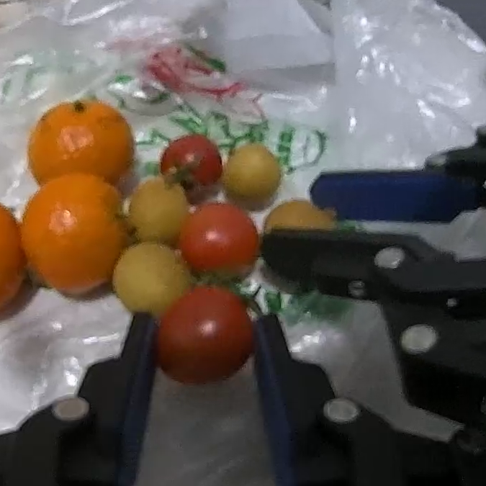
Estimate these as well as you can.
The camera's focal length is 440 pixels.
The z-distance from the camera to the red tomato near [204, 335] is 11cm.
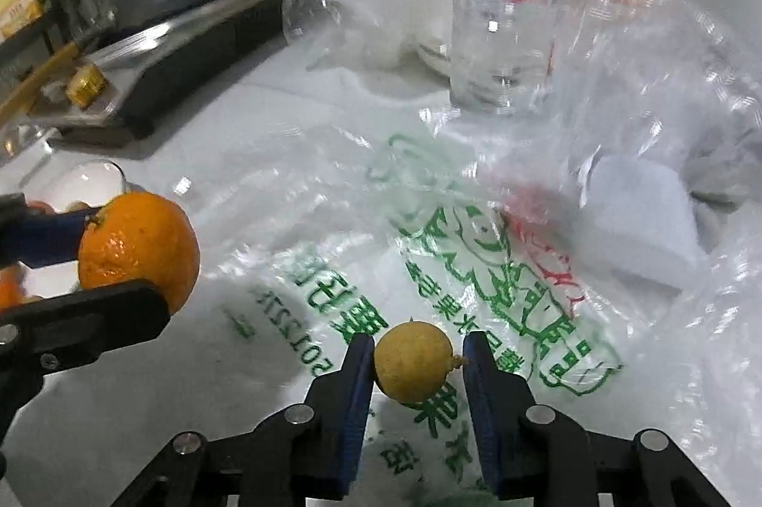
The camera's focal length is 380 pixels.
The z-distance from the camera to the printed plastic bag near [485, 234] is 18cm.
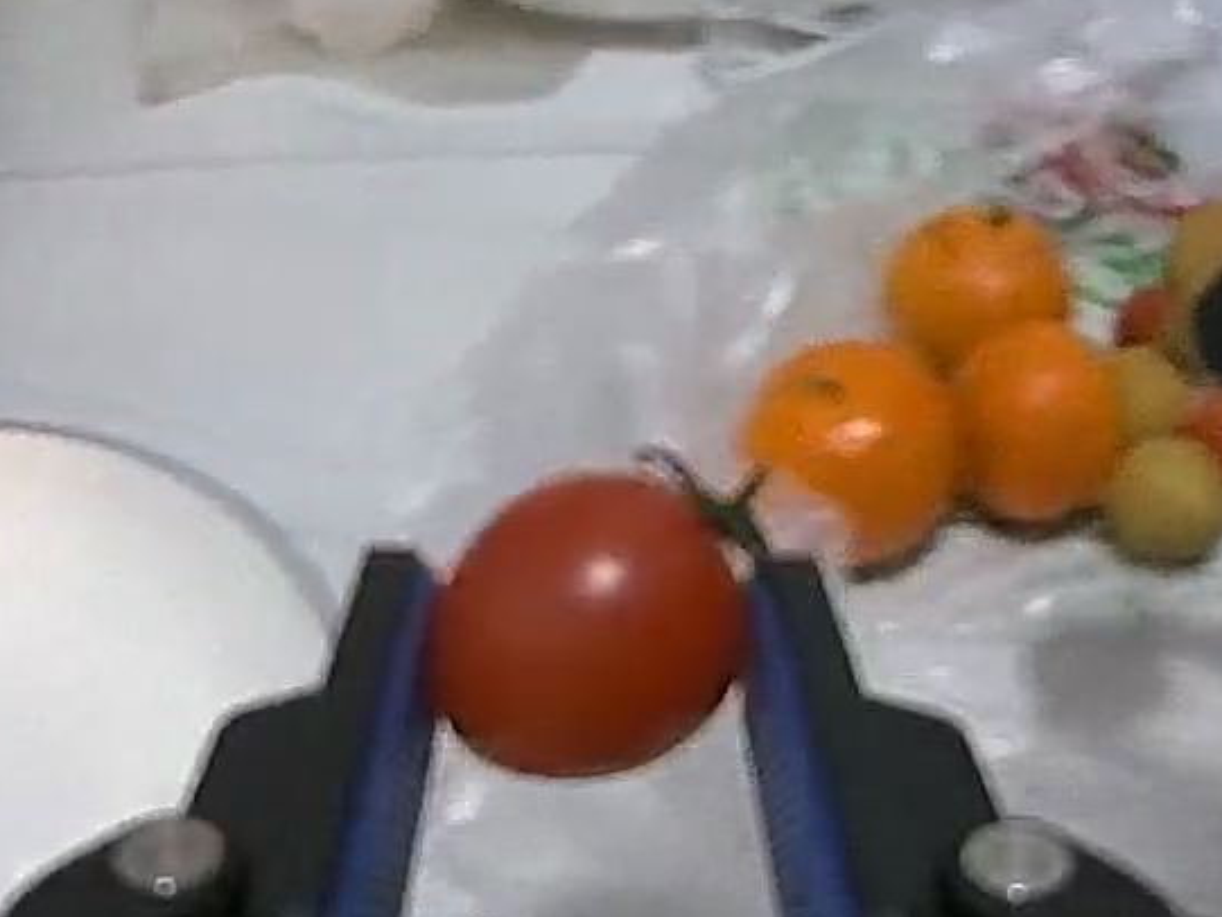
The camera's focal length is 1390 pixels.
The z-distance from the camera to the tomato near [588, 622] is 11cm.
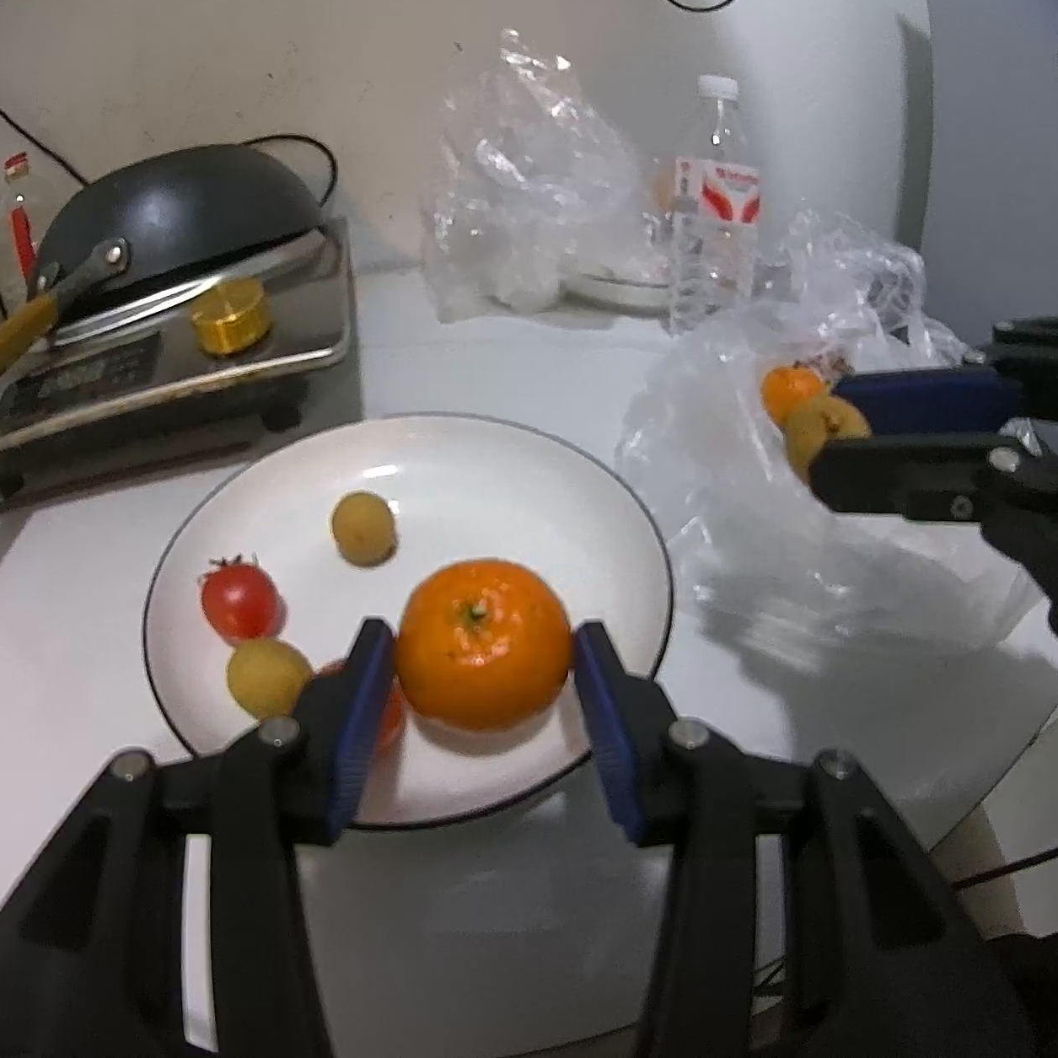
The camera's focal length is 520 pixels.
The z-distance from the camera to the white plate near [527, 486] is 21cm.
